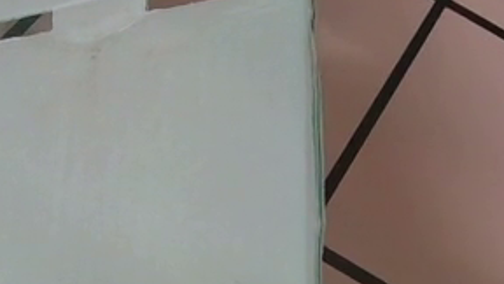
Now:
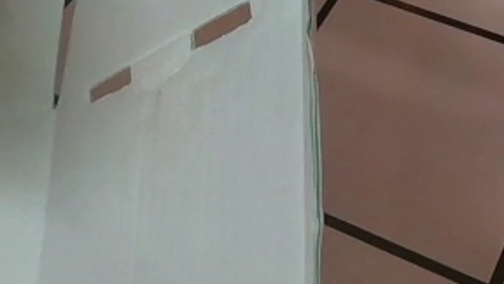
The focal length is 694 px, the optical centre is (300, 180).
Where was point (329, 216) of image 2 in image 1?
out of view
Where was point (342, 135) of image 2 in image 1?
[446, 204]
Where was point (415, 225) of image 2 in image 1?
out of view
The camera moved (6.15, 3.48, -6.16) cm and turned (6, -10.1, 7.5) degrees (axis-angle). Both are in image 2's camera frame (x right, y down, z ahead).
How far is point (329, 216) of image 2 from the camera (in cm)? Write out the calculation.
Match in image 1: out of view, so can't triangulate
Estimated depth ~ 22.8 cm
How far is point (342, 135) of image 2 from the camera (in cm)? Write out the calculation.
Match in image 1: (446, 204)
Lens distortion: small
Corrected for the turn = (446, 204) rotated by (-6, 10.1, -7.5) degrees = (589, 252)
Parallax in x = 589 - 342 = 247 px
Pixels from centre = 589 - 300 = 289 px
Depth = (focal length * move right - pixels from centre * move ahead) / parallax = (694 * 6.15 - 289 * (-6.16)) / 247 = (4268.1 - (-1780.24)) / 247 = 6048.34 / 247 = 24.5 cm
